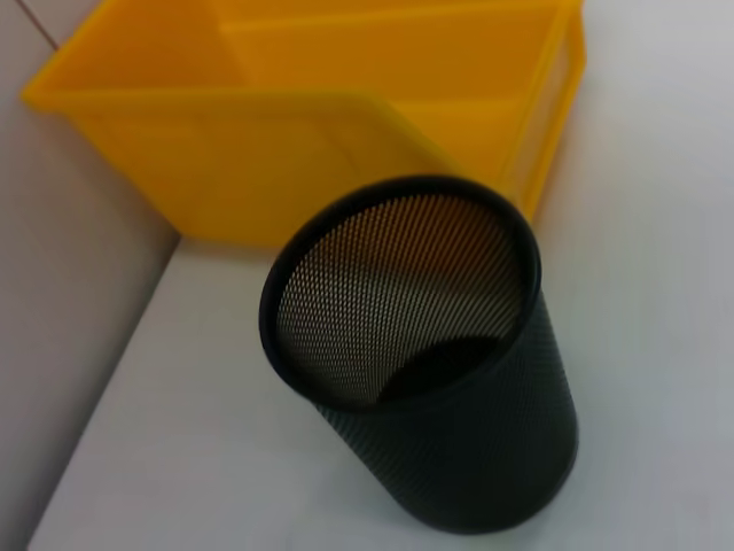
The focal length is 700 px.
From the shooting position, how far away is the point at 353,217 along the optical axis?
0.231 meters

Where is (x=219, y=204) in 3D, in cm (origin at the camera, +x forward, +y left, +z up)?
(35.3, 7.0, 3.7)

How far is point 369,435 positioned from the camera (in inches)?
7.54

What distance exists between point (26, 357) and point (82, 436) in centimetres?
4.8

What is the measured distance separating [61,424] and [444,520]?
0.684 feet

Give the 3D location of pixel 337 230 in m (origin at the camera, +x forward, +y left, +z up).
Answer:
(0.231, 0.007, 0.016)

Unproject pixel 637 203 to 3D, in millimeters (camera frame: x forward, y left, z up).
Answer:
(315, -124, 34)

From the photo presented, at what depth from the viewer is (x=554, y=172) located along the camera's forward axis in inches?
13.50

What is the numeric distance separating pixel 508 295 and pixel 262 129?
0.116m

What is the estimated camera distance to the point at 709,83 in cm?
34.3

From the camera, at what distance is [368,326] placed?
0.870ft

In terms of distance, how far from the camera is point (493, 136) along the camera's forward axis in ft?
1.219

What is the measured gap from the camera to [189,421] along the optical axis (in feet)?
1.081

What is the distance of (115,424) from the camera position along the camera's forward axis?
1.130 feet

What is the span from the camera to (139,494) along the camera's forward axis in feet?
1.032

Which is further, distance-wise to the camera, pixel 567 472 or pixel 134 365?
pixel 134 365

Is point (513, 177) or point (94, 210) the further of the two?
point (94, 210)

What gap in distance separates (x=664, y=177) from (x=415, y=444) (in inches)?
7.83

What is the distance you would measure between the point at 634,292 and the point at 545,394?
0.100 meters

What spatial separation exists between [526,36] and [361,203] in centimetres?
16.8

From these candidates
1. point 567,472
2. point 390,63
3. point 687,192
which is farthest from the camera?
point 390,63

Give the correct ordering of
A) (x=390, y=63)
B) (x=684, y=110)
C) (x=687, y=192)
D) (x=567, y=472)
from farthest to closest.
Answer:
(x=390, y=63)
(x=684, y=110)
(x=687, y=192)
(x=567, y=472)

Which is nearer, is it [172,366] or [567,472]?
[567,472]
